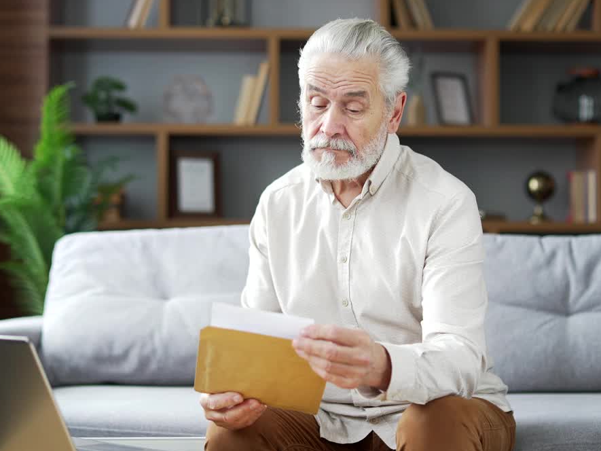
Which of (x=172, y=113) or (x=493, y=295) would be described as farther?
(x=172, y=113)

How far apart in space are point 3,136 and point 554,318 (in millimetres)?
2595

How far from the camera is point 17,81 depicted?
3.78m

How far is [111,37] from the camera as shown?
3.72 meters

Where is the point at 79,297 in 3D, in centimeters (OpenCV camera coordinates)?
(-57, 19, 227)

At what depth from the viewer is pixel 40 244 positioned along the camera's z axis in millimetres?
3365

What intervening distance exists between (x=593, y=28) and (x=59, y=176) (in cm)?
229

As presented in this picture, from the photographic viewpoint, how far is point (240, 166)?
3.99 metres

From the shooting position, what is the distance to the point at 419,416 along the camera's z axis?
124 centimetres

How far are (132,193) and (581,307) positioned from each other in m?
2.36

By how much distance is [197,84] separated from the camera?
12.8ft

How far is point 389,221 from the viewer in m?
1.51

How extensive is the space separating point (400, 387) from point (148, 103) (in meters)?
3.02

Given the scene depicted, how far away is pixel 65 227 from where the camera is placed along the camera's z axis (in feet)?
11.3

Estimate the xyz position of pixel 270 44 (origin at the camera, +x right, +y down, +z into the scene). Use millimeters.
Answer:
(-125, -758, 3695)

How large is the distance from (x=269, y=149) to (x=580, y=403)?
237cm

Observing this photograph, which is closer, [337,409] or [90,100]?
[337,409]

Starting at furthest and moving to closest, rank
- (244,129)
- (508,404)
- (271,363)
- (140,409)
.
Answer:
(244,129) > (140,409) > (508,404) > (271,363)

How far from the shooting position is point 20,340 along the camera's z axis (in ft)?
3.22

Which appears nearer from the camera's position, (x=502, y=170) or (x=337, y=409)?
(x=337, y=409)

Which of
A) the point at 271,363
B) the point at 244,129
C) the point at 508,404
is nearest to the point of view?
the point at 271,363

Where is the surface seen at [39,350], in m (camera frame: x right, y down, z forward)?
(-0.67, 0.32, 2.24)

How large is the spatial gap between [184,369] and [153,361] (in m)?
0.08
